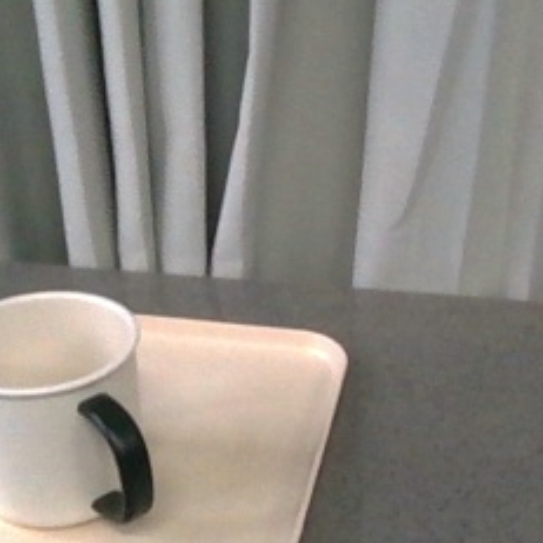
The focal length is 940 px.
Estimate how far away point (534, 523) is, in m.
0.475
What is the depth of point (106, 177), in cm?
68.5
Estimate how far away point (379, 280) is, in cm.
68.4
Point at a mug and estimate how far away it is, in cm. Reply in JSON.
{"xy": [38, 407], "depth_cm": 42.1}
